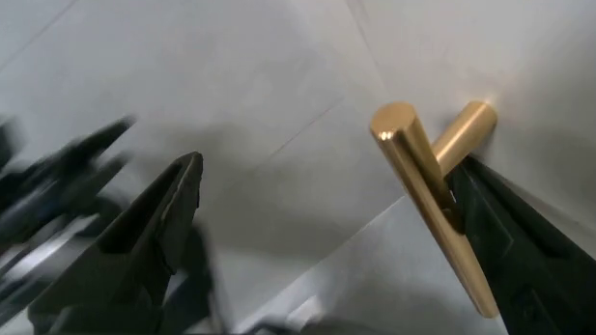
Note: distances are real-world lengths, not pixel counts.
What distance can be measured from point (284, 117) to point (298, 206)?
245mm

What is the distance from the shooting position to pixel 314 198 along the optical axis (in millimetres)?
786

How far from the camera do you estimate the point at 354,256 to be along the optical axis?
33.85 inches

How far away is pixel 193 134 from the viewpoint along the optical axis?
614 millimetres

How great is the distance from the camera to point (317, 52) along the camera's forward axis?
1.926ft

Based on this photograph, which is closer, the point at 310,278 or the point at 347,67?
the point at 347,67

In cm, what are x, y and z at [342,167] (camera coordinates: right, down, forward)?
(10.7, 0.0, 75.5)

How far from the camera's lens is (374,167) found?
0.781 m

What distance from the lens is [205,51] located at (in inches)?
21.33

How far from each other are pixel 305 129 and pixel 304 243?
13.67 inches

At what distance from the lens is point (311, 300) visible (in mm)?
876

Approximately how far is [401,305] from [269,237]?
35.1 cm

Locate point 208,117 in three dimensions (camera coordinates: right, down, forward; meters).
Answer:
(-0.172, -0.096, 0.606)

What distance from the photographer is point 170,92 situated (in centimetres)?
56.4

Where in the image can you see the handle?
(431,197)

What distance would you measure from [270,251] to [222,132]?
37.3 cm

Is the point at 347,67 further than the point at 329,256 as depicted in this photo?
No
